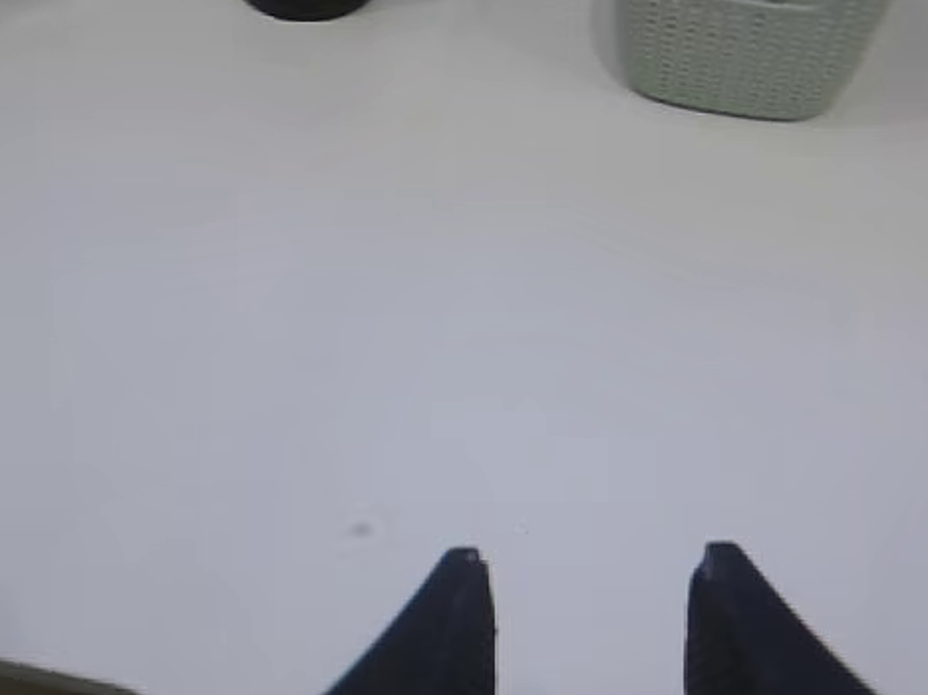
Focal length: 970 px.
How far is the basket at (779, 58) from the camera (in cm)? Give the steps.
Real size ≈ 13.2 cm
Opposite edges: (618, 25), (875, 25)
Size in pixels = 875 - 618 = 257 px
Depth = focal length * real size / size in pixels = 970 * 13.2 / 257 = 49.8 cm
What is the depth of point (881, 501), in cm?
39.7
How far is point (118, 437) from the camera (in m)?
0.386
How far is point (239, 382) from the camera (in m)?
0.408
